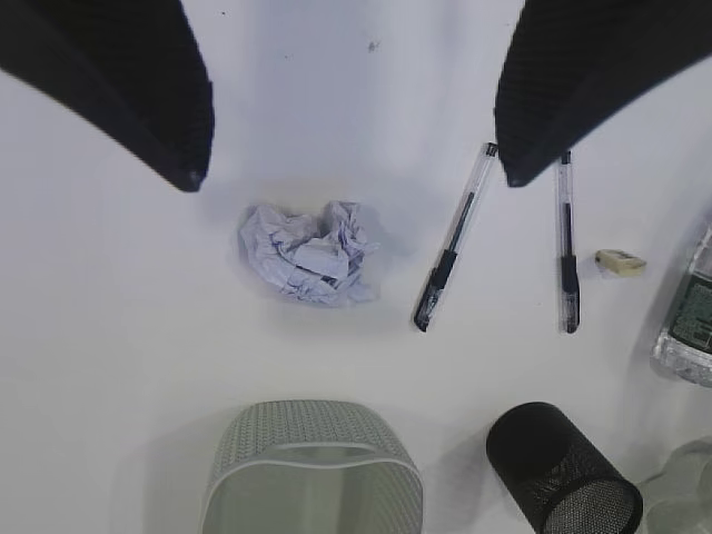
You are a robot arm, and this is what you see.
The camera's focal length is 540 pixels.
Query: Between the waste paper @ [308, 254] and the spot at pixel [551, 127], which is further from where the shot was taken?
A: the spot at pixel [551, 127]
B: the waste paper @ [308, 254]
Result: B
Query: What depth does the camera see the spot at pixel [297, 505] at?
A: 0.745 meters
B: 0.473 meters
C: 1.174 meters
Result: B
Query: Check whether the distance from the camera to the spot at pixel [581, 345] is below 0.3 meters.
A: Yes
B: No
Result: B
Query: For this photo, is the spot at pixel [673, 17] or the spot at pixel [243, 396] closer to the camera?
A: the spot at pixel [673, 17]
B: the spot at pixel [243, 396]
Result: A
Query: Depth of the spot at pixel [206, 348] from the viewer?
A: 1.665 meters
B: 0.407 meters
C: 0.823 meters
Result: B
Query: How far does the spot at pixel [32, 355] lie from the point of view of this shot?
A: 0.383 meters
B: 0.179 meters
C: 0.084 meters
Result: A
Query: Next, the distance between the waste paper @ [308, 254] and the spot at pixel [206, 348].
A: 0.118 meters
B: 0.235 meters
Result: A
